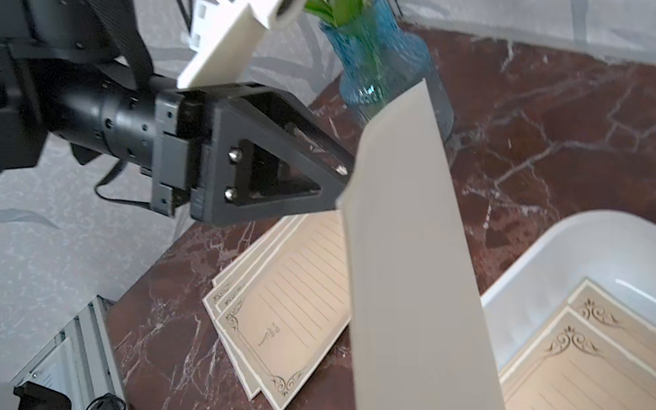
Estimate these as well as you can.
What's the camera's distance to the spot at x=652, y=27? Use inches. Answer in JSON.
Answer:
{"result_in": 19.6}
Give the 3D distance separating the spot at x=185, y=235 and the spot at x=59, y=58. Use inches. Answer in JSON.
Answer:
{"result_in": 21.0}
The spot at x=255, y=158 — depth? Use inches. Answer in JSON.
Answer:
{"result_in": 10.5}
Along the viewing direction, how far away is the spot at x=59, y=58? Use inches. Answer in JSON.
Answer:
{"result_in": 10.2}
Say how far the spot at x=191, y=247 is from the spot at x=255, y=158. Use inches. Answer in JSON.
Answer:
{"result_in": 20.4}
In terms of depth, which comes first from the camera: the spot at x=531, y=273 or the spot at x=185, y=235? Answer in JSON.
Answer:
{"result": "spot at x=531, y=273"}
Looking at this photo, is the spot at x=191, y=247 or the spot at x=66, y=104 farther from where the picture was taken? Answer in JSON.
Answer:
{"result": "spot at x=191, y=247"}
